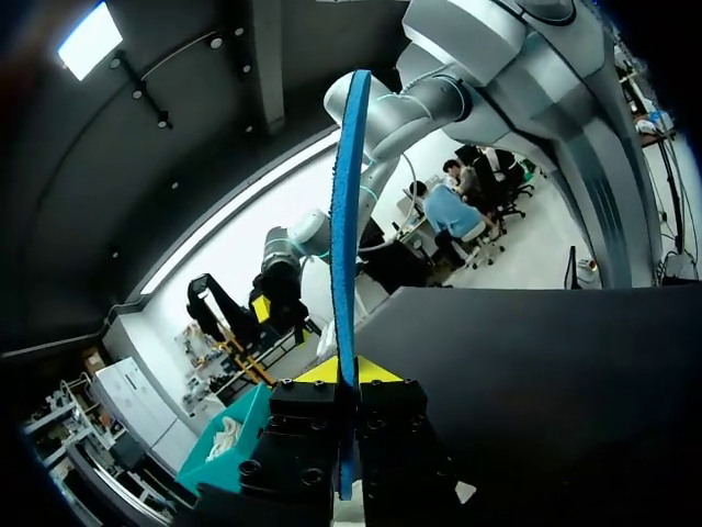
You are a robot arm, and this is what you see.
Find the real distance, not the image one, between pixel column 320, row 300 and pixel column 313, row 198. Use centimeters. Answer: ~149.3 cm.
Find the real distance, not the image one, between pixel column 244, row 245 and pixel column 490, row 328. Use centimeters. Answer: ~323.7 cm.
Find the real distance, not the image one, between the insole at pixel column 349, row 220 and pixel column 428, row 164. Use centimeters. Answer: ~431.2 cm.
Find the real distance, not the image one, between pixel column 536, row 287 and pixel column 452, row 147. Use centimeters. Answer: ~365.1 cm.
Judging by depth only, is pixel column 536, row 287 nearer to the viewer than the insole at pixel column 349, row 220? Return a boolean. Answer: False
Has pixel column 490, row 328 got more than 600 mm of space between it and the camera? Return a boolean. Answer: False
